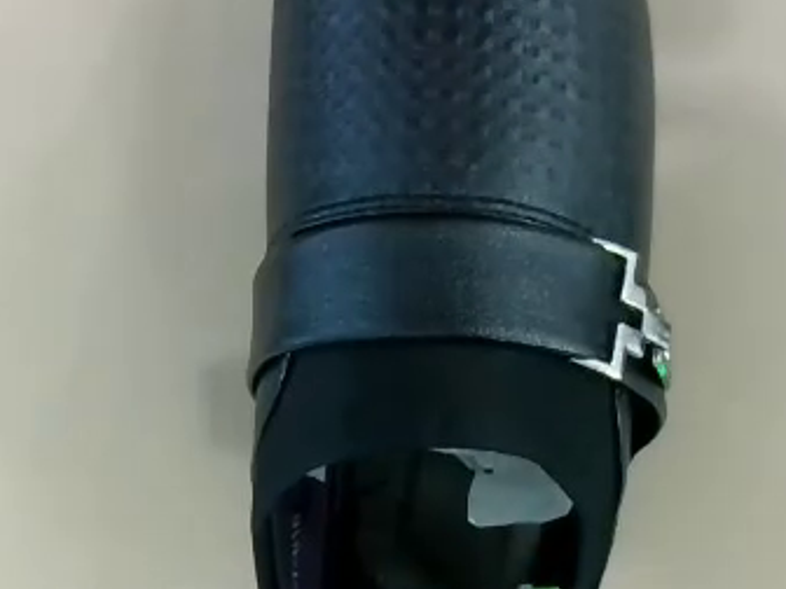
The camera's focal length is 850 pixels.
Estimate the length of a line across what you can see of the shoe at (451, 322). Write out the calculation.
Real size ≈ 8.0 cm
Opposite edges: (253, 322), (665, 322)
Apparent size = 665 - 253 = 412 px
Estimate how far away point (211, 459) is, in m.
0.259
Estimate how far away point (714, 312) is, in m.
0.213
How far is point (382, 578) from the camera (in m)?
0.175
